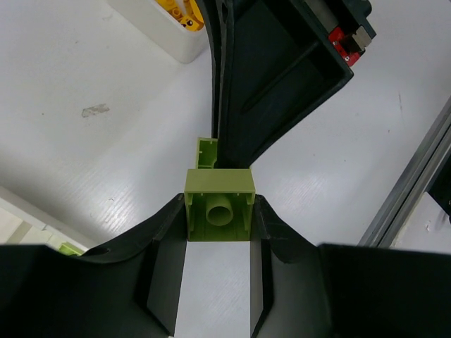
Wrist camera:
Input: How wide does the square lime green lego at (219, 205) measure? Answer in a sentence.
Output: The width of the square lime green lego at (219, 205) is 3.0 cm.
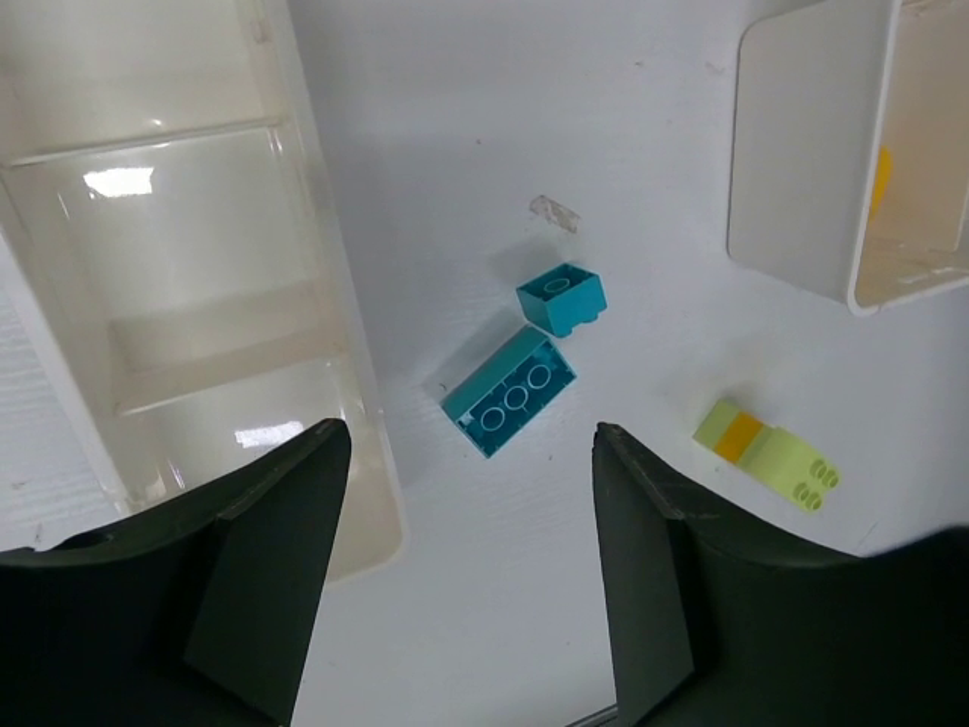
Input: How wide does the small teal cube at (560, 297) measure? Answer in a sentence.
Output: The width of the small teal cube at (560, 297) is 4.1 cm.
